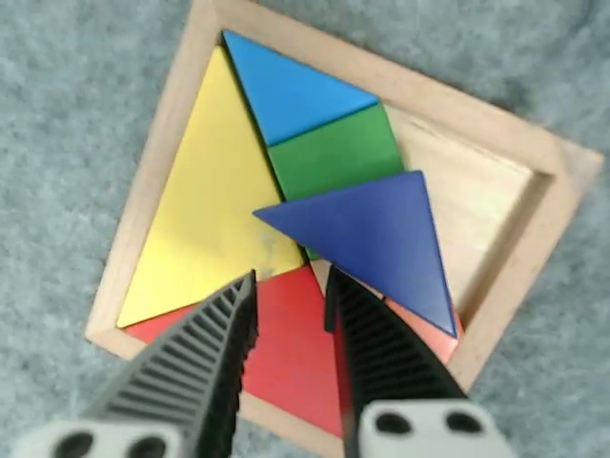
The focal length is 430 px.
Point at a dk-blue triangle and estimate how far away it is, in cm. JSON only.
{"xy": [372, 234], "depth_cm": 12.5}
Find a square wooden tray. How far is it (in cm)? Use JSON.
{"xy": [141, 206], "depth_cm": 14.0}
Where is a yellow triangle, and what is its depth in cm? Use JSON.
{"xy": [206, 210], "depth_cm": 13.7}
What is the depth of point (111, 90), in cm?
13.9
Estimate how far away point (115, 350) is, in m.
0.15
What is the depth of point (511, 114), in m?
0.12
